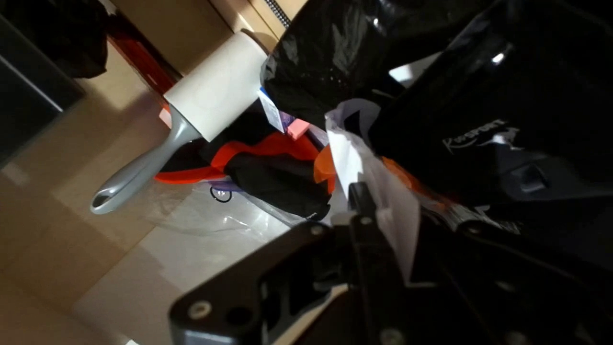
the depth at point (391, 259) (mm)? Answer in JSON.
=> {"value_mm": 98}
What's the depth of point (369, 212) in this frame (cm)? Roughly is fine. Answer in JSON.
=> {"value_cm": 14}
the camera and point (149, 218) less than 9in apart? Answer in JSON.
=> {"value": false}
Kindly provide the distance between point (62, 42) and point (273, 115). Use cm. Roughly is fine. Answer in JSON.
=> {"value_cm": 21}
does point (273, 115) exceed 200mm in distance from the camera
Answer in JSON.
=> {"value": true}
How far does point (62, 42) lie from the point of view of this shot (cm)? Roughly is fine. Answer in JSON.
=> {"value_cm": 29}
